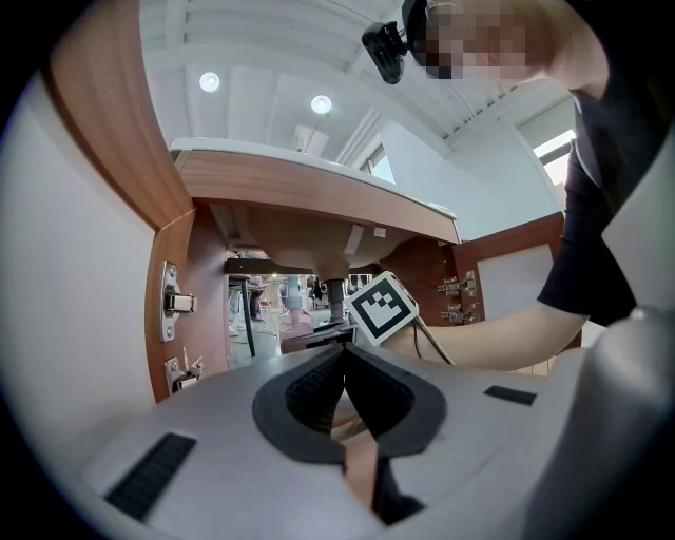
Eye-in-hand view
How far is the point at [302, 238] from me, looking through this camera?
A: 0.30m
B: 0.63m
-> A
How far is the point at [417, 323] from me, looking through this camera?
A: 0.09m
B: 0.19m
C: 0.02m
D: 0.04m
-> B
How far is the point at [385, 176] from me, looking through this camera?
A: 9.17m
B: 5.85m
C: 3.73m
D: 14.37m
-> C
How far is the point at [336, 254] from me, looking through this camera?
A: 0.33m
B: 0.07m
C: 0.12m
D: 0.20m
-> A
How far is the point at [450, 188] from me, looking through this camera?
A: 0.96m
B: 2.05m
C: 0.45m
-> B
